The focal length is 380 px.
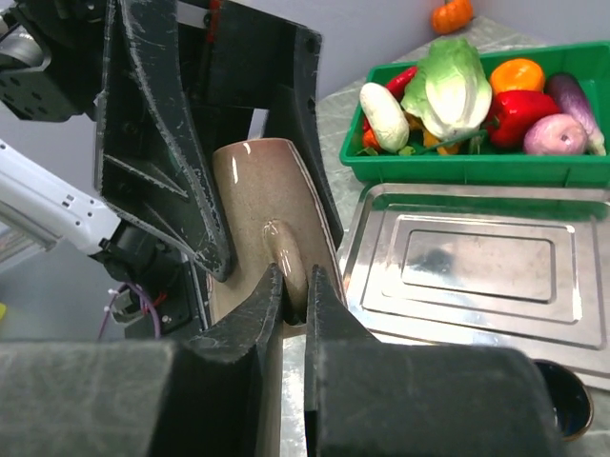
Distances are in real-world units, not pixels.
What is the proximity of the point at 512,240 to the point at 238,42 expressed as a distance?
1.408 ft

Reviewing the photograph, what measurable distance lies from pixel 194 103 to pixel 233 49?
33 millimetres

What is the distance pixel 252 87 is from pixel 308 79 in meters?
0.031

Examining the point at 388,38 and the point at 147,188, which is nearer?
the point at 147,188

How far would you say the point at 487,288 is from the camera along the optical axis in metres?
0.455

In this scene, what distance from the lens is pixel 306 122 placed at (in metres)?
0.204

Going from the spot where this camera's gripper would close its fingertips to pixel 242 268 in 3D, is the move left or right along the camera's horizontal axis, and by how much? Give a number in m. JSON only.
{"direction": "left", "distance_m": 0.023}

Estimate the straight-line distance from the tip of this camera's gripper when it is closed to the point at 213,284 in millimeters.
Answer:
43

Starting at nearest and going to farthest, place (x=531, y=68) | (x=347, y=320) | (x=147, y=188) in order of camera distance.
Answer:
(x=347, y=320), (x=147, y=188), (x=531, y=68)

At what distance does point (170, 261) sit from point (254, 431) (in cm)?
58.0

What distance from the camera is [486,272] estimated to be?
1.528 ft

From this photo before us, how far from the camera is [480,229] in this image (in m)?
0.504

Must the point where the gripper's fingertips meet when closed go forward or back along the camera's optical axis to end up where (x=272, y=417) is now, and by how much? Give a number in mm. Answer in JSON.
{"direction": "back", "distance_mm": 71}

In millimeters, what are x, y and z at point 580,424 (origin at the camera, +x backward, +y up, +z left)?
(-296, -158, -215)

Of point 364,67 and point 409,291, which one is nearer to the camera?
point 409,291

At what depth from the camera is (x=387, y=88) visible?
65.8 centimetres

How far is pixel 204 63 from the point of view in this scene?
187 mm

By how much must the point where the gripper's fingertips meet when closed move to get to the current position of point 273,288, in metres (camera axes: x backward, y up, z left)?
(0.035, 0.000, 0.007)

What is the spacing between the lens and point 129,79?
6.15 inches

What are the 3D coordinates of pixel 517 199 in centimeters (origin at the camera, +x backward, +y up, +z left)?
(-51.1, 3.7, -28.1)

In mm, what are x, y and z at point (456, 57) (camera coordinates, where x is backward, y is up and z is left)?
(-540, 246, -209)

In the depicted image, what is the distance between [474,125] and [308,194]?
1.400 feet

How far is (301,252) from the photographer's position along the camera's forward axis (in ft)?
0.520

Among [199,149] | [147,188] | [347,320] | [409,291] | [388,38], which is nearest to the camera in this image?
[347,320]

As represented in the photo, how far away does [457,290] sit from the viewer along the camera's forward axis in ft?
1.524

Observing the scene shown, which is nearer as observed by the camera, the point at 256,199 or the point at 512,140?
the point at 256,199

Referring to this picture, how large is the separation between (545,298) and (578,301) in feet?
0.103
